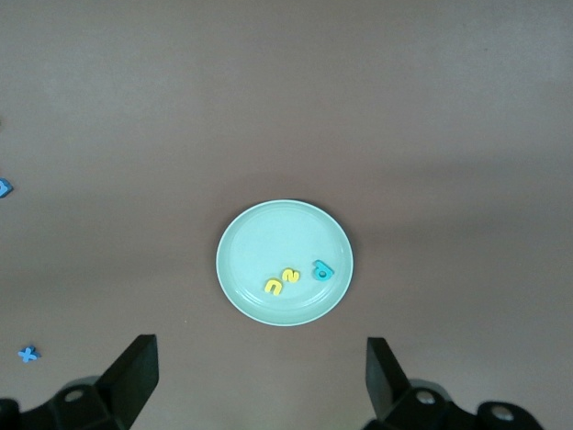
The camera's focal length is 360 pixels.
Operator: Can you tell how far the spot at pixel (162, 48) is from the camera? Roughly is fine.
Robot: 46 centimeters.
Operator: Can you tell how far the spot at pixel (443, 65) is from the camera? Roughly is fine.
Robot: 46 centimeters.
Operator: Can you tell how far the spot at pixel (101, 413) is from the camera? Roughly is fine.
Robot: 10 centimeters.
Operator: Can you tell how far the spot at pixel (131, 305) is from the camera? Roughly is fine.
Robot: 56 centimeters.
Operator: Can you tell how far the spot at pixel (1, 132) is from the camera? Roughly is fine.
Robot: 49 centimeters.
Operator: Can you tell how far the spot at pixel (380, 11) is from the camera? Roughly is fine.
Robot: 44 centimeters.
